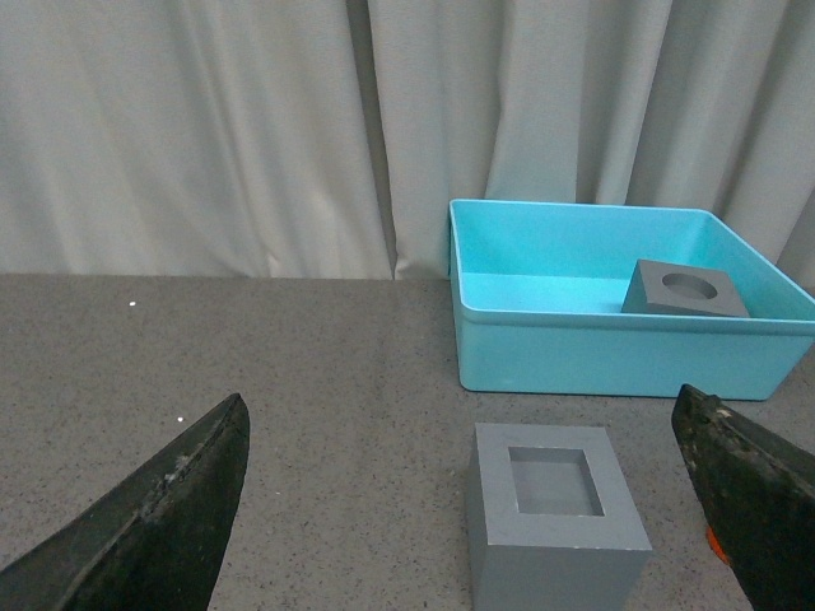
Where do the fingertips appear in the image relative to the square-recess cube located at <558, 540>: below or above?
above
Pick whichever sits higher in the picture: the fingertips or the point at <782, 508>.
the fingertips
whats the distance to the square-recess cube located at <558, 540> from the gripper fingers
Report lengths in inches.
8.7in
